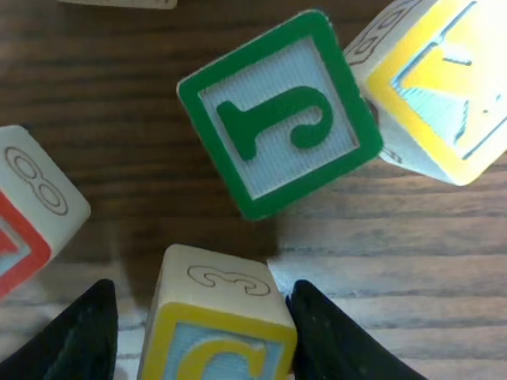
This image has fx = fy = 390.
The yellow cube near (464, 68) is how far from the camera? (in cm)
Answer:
It's 7.1 cm away.
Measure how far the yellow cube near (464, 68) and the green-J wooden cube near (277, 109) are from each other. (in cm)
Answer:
Roughly 3.5 cm.
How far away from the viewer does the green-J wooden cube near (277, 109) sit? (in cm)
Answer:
Roughly 7.1 cm from the viewpoint.
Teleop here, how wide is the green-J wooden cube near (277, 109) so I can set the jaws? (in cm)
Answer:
Roughly 2.9 cm.
